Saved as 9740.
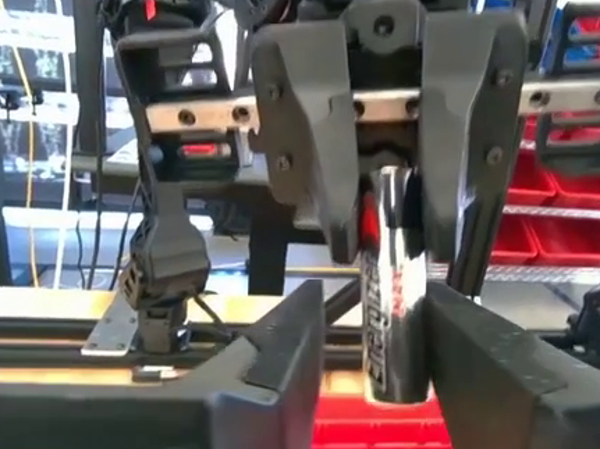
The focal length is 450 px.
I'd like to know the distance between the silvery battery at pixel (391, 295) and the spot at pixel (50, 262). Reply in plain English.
Taking depth into account, the silvery battery at pixel (391, 295) and the spot at pixel (50, 262) are 100.7 inches apart.
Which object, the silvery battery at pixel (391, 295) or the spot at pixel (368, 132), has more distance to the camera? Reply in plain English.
Measured from the camera, the farther of the silvery battery at pixel (391, 295) and the spot at pixel (368, 132) is the spot at pixel (368, 132).
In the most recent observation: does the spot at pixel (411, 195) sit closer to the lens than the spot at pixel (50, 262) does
yes
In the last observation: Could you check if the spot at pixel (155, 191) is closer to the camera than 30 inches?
yes
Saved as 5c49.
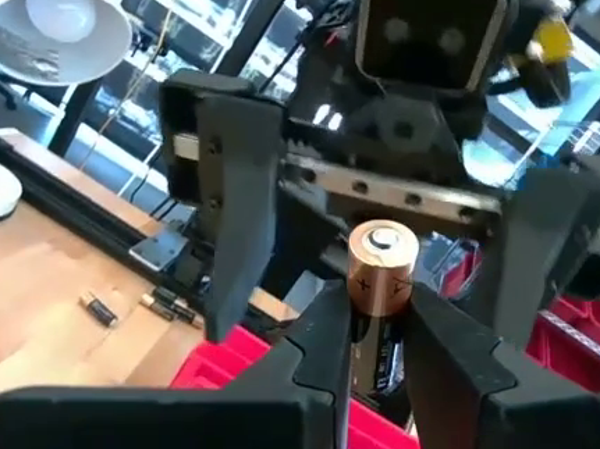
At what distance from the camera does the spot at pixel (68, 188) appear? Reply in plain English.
The distance between the lens and the spot at pixel (68, 188) is 26.9 inches.
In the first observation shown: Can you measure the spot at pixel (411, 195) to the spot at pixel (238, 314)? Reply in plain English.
Taking depth into account, the spot at pixel (411, 195) and the spot at pixel (238, 314) are 23.0 inches apart.
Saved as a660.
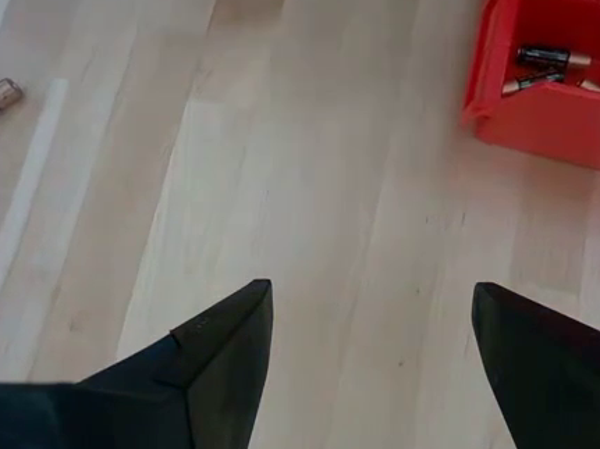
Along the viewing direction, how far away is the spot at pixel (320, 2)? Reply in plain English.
The spot at pixel (320, 2) lies at roughly 12.6 inches from the camera.
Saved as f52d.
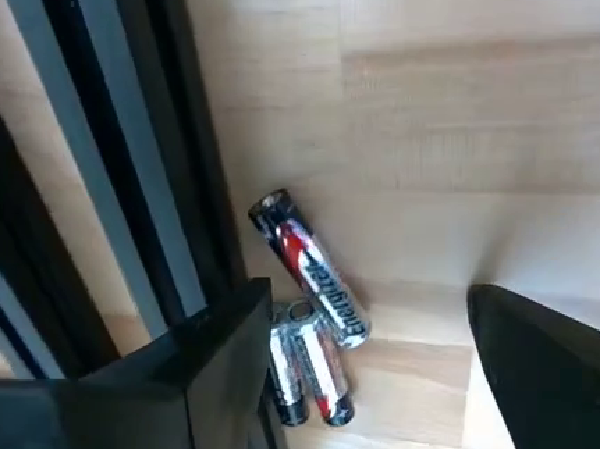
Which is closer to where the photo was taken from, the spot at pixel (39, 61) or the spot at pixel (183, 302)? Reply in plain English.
Measured from the camera, the closer of the spot at pixel (39, 61) and the spot at pixel (183, 302) is the spot at pixel (39, 61).
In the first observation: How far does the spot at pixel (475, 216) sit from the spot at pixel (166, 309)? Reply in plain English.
The actual distance between the spot at pixel (166, 309) and the spot at pixel (475, 216) is close to 14.5 inches.
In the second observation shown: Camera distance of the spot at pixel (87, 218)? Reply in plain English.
The spot at pixel (87, 218) sits 25.6 inches from the camera.
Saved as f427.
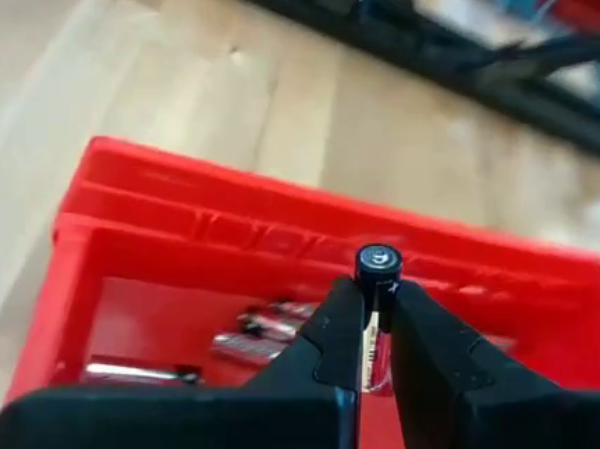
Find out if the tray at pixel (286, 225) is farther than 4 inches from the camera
yes
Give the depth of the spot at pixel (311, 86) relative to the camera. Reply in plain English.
The spot at pixel (311, 86) is at a depth of 13.8 inches.
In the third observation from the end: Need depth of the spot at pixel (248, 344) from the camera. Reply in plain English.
Along the camera's viewing axis, the spot at pixel (248, 344) is 3.4 inches out.
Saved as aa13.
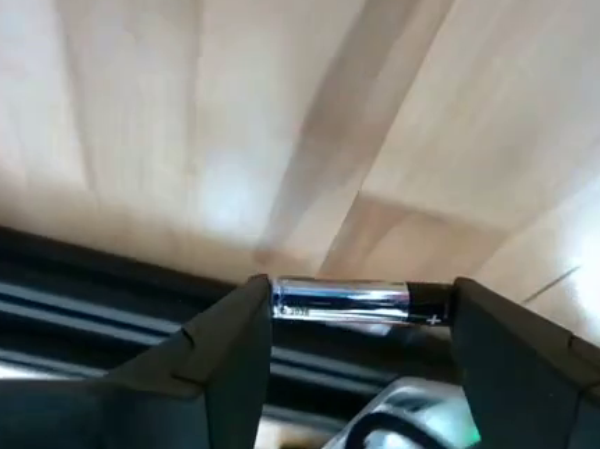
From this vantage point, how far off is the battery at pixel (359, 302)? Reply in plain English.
The camera is separated from the battery at pixel (359, 302) by 4.0 inches.
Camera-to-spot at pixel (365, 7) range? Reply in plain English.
Looking through the camera, the spot at pixel (365, 7) is about 3.6 inches away.
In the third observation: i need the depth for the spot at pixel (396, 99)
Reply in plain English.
The spot at pixel (396, 99) lies at roughly 12.1 inches from the camera.
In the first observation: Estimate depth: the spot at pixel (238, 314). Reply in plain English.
The spot at pixel (238, 314) is at a depth of 25.8 inches.
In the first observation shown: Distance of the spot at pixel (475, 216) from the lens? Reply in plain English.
Along the camera's viewing axis, the spot at pixel (475, 216) is 19.8 inches out.
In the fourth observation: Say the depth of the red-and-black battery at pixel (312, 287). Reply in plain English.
Seen from the camera, the red-and-black battery at pixel (312, 287) lies at a depth of 4.3 inches.
